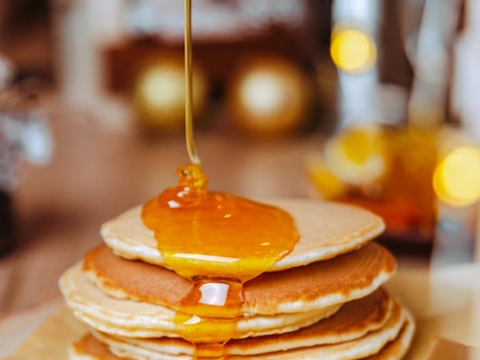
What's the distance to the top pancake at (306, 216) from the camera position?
51.1 centimetres
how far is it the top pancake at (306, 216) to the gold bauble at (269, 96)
58.5 centimetres
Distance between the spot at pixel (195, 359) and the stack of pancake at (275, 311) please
3.2 centimetres
